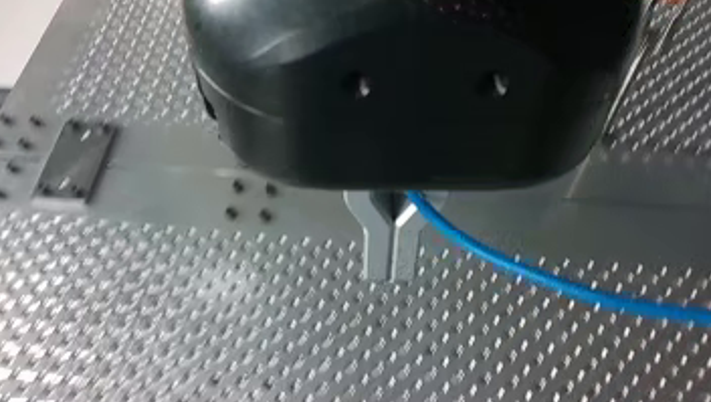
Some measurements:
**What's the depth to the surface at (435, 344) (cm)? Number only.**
47.0

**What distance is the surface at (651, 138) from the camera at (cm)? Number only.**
60.3

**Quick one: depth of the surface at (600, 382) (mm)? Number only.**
454

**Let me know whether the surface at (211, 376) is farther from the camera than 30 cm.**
Yep.

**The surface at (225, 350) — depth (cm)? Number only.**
46.5

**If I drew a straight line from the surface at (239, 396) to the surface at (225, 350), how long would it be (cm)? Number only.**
3.9

